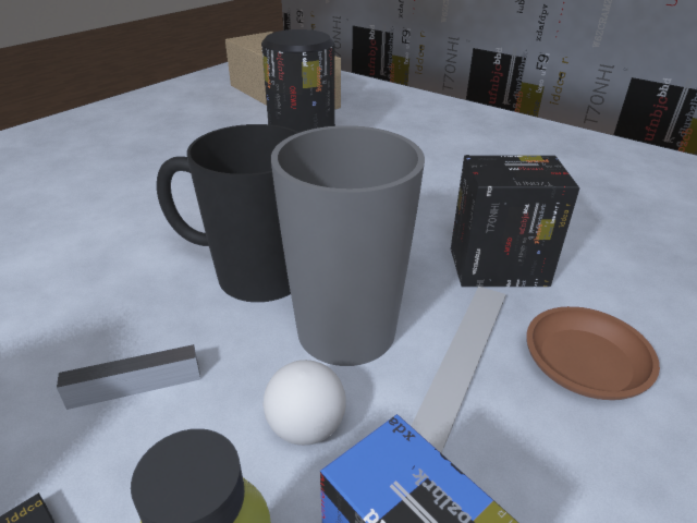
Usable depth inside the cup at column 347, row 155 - 11.6cm
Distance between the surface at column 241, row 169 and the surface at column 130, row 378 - 16.4cm
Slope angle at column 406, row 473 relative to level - 0°
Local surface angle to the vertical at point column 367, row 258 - 4°
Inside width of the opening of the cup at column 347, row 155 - 7.3cm
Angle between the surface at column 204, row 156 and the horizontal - 88°
